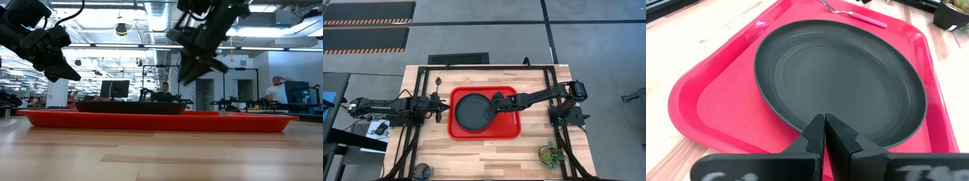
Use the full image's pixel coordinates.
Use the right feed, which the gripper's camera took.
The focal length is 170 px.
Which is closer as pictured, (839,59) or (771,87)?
(771,87)

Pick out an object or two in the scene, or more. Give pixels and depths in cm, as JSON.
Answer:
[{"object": "red-handled fork", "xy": [854, 13], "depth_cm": 42.7}, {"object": "tray", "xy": [789, 137], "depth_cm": 19.9}]

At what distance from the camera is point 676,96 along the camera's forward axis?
182 mm

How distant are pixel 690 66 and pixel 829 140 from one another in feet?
0.796

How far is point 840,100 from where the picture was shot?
0.801 feet

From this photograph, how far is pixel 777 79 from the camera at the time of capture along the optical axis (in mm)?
245

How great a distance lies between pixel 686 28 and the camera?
11.42 inches

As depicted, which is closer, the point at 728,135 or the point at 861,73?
the point at 728,135

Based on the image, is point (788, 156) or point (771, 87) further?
point (771, 87)

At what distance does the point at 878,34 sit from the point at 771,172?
43.2 centimetres

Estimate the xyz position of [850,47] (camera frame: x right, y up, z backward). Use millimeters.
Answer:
(84, 84, -321)

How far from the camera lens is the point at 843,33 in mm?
325

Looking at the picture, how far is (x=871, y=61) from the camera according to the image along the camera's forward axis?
0.308 m

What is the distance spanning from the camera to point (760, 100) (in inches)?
8.81

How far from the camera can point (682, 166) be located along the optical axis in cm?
16.1

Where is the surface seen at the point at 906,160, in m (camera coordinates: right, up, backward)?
(0.021, -0.015, -0.035)

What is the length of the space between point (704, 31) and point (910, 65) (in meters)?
0.366

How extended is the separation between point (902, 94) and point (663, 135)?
32.1cm
